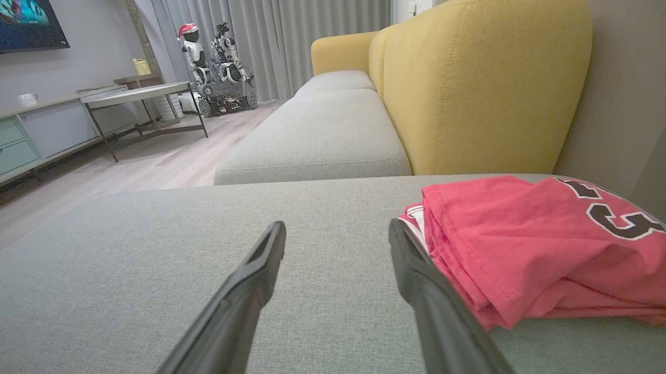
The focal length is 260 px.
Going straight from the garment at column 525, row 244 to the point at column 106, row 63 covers 361.9 cm.
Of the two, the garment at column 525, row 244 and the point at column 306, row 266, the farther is the point at column 306, row 266.
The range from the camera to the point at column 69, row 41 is 211.7 cm.
